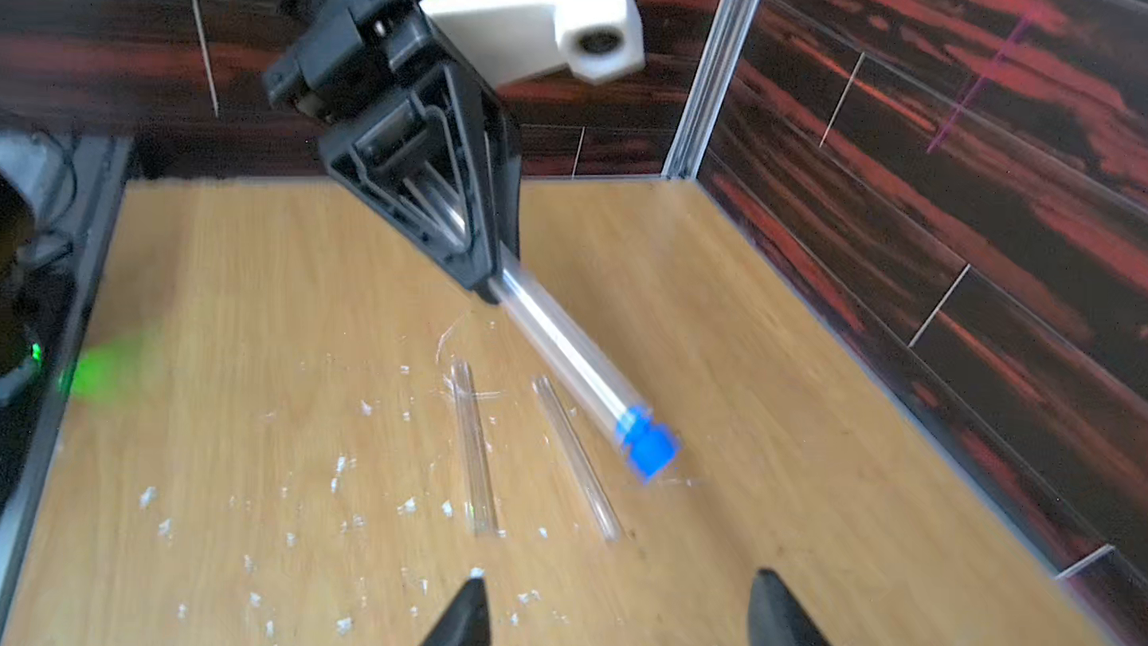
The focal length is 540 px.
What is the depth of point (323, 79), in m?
0.199
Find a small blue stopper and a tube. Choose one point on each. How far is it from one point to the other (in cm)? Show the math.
Small blue stopper: pixel (648, 443), depth ≈ 18.2 cm
Tube: pixel (590, 376), depth ≈ 19.2 cm
Offset across the image ≈ 2.8 cm
Depth offset = 19.2 - 18.2 = 1.0 cm
Straight-line distance = √(offset across the image² + depth offset²) = √(2.8² + 1.0²) = 3.0 cm
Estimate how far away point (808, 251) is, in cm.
70.4
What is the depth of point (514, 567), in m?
0.365
